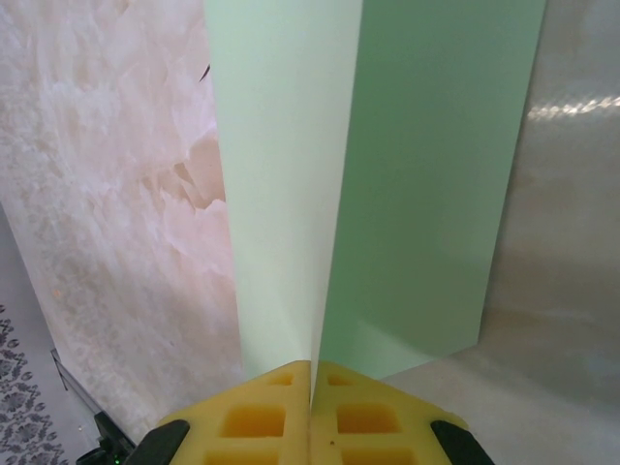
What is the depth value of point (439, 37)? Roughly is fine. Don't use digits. Seven centimetres.
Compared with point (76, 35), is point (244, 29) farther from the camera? No.
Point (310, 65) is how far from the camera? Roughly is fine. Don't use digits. Ten centimetres.
